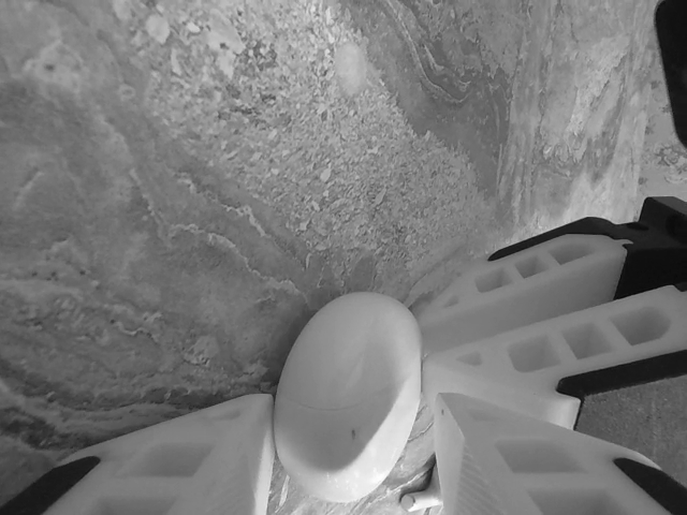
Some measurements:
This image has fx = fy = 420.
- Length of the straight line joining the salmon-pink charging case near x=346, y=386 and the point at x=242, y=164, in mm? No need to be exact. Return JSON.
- {"answer_mm": 50}
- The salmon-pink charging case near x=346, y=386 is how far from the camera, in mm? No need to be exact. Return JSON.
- {"answer_mm": 86}
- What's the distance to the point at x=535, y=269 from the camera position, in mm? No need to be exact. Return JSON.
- {"answer_mm": 130}
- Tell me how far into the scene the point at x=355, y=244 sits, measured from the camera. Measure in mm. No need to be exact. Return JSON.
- {"answer_mm": 115}
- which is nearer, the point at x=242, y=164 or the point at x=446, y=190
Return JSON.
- {"answer": "point at x=242, y=164"}
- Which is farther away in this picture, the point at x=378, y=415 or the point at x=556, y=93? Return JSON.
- {"answer": "point at x=556, y=93"}
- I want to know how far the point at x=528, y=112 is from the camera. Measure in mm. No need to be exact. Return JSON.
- {"answer_mm": 194}
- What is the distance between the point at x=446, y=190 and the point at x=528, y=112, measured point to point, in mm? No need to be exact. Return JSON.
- {"answer_mm": 81}
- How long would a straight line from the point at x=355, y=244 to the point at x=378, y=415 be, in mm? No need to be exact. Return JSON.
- {"answer_mm": 45}
